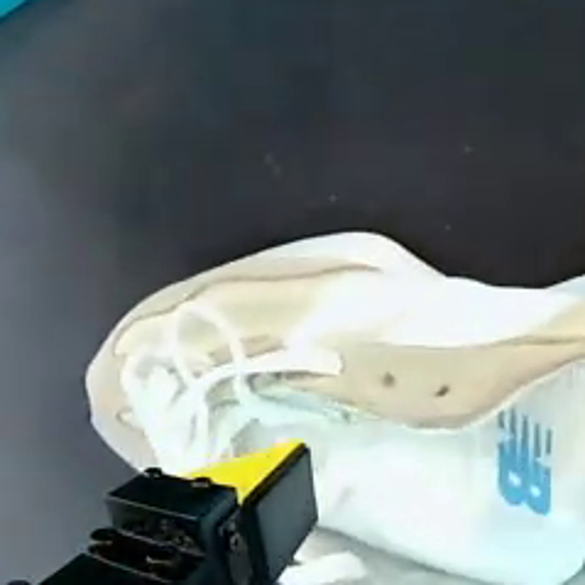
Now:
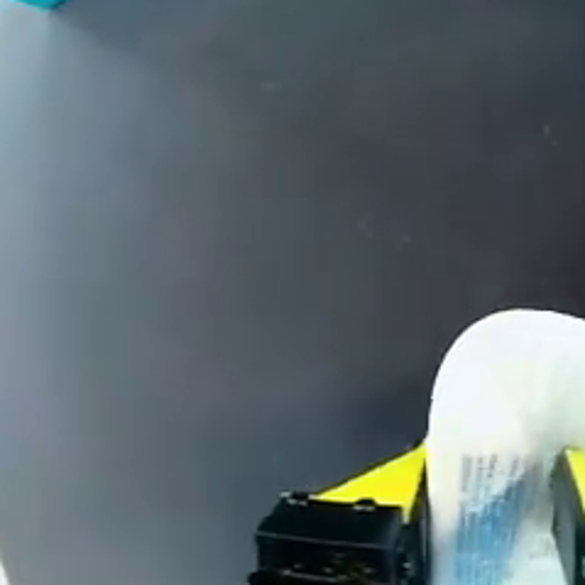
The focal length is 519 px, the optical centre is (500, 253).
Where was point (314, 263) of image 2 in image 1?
[71, 265]
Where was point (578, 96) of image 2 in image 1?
[185, 134]
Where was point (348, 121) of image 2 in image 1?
[79, 169]
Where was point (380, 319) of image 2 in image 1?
[105, 297]
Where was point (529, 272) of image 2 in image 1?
[168, 256]
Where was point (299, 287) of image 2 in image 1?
[67, 283]
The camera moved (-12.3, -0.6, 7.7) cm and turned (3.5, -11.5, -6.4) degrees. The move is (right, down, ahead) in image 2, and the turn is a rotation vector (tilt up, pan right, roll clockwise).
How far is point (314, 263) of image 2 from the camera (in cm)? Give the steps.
Same point in image 1: (71, 265)
Lens distortion: too large to triangulate
Estimated depth ≈ 18.2 cm
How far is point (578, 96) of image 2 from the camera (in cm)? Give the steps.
Same point in image 1: (185, 134)
Lens distortion: too large to triangulate
Estimated depth ≈ 16.0 cm
